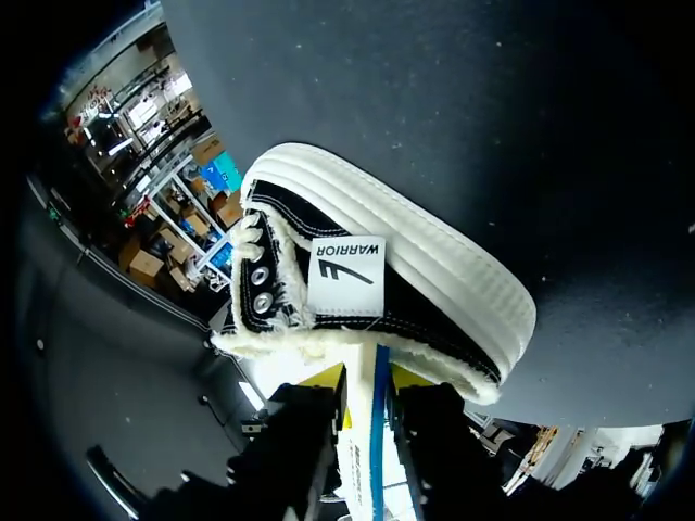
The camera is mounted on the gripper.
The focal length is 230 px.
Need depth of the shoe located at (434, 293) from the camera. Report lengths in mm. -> That's 90 millimetres.
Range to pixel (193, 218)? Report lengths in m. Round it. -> Looks like 2.02 metres.
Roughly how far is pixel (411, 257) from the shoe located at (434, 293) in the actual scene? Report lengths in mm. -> I'd say 18 millimetres.
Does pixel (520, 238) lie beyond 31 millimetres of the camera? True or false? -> true
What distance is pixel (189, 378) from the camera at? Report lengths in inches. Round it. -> Roughly 107 inches.
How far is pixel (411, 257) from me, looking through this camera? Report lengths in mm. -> Estimated at 96 millimetres.
